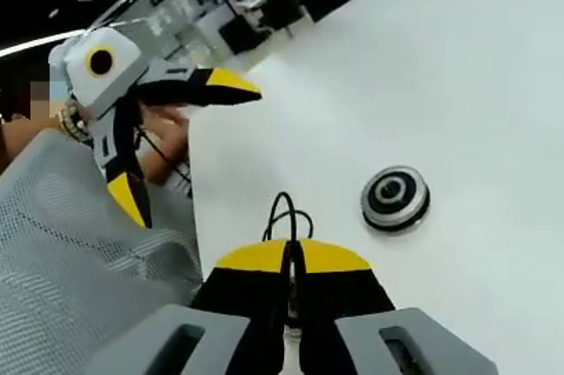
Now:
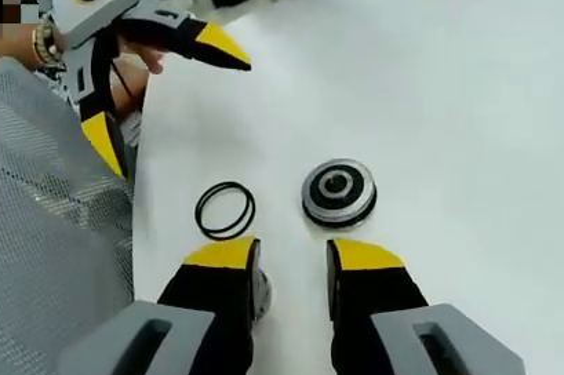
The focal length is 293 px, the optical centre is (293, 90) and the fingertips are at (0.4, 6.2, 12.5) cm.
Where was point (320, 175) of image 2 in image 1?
[375, 185]
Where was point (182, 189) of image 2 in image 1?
[242, 225]
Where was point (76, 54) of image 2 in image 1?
[100, 124]
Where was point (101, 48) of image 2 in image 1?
[122, 117]
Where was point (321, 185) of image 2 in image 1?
[378, 193]
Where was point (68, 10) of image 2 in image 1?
[86, 86]
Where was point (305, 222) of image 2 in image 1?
[367, 229]
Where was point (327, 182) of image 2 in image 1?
[382, 190]
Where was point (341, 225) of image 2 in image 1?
[401, 227]
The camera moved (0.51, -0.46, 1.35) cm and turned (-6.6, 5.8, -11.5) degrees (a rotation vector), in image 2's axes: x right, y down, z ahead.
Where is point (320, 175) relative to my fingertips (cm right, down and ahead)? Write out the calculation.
In image 1: (375, 185)
Lens distortion: too large to triangulate
Depth by eye ≈ 16.8 cm
Right of the camera = (x − centre x) × depth ÷ focal length = (320 − 293) × 16.8 ÷ 293 = 1.5 cm
Down from the camera = (y − centre y) × depth ÷ focal length = (175 − 90) × 16.8 ÷ 293 = 4.9 cm
Offset = (right, down, depth) − fingertips = (1.5, 4.9, 16.8) − (0.4, 6.2, 12.5) = (1.1, -1.3, 4.3) cm
Between the fingers? no
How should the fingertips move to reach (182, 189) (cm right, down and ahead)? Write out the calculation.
In image 1: (242, 225)
Lens distortion: too large to triangulate
Depth by eye ≈ 21.4 cm
Right of the camera ≈ -8.9 cm
Down from the camera ≈ 7.9 cm
Offset = (right, down, depth) − fingertips = (-8.9, 7.9, 21.4) − (0.4, 6.2, 12.5) = (-9.3, 1.7, 8.9) cm
Between the fingers? no
